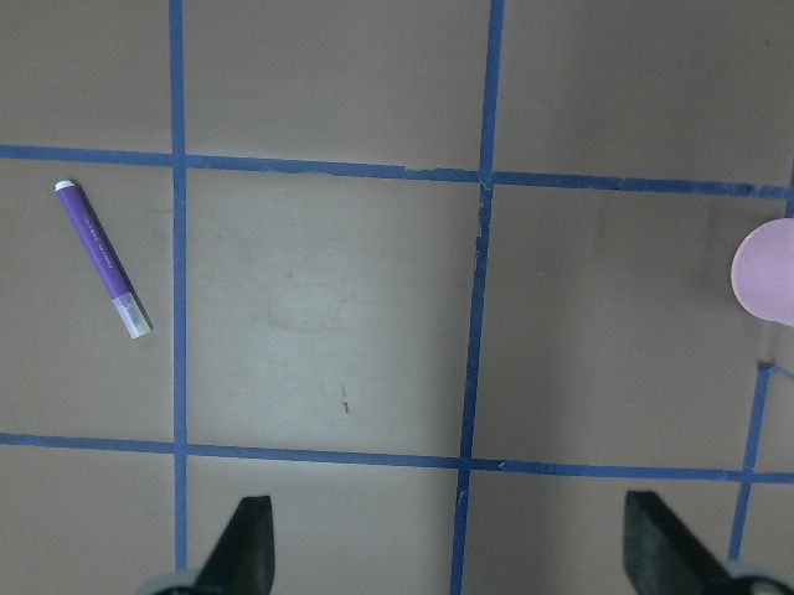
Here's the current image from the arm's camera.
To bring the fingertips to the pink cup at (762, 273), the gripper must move 25.2cm right, 4.7cm up and 27.2cm forward.
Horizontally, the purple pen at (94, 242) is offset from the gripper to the left.
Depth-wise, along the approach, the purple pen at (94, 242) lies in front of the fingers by 30.0cm.
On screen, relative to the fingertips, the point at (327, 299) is higher.
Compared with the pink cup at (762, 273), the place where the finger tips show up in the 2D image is lower.
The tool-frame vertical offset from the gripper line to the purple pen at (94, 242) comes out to 6.9cm up.
